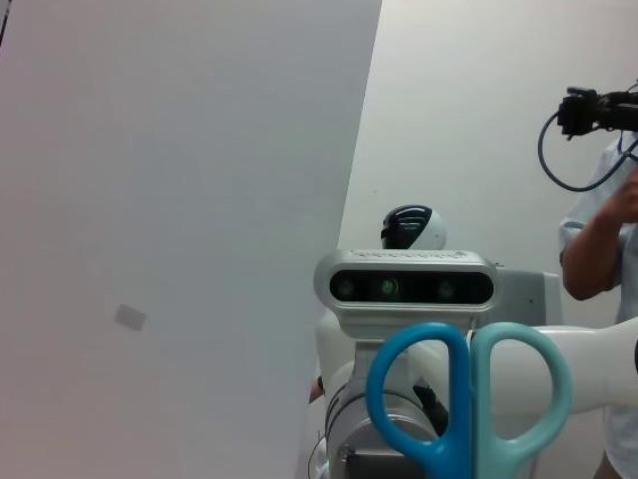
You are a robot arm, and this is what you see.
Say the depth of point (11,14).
approx. 28.8 in

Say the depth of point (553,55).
approx. 102.5 in

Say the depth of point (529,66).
approx. 102.0 in

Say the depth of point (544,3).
approx. 103.4 in

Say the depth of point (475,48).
approx. 102.0 in

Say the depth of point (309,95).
approx. 29.7 in

